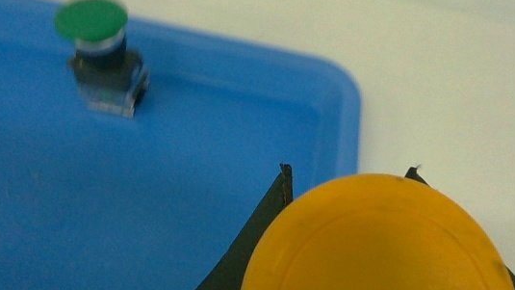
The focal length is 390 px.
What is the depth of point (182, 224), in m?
0.23
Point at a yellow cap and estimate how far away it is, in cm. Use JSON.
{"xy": [373, 247], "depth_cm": 6.3}
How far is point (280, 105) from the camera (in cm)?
29.8
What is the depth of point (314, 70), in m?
0.29
